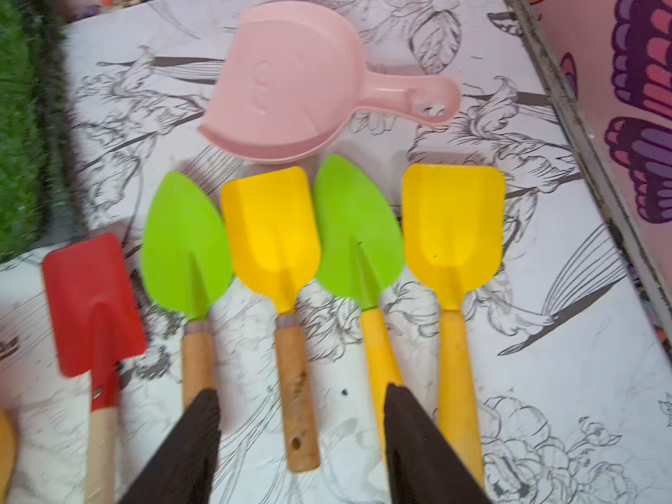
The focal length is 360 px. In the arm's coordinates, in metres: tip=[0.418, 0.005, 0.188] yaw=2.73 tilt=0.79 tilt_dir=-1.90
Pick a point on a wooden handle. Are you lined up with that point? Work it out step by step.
Wooden handle: at (296, 389)
Spot straight below the gripper: (324, 362)
Error right in the image ≈ -0.018 m
Error up in the image ≈ -0.014 m
Image right, in the arm's axes = (cos(yaw), sin(yaw)) = (cos(2.73), sin(2.73)) = (-0.916, 0.400)
Image up, in the arm's axes = (-sin(yaw), cos(yaw)) = (-0.400, -0.916)
Move = error right · image right + error up · image up = -0.018 · (-0.916, 0.400) + (-0.014) · (-0.400, -0.916) = (0.022, 0.006) m
Goal = tip + move = (0.418, 0.005) + (0.022, 0.006) = (0.440, 0.011) m
Length of the move = √(0.022² + 0.006²) = 0.023 m
Lined up (within 0.02 m)? 0.023 ≥ 0.02, so no
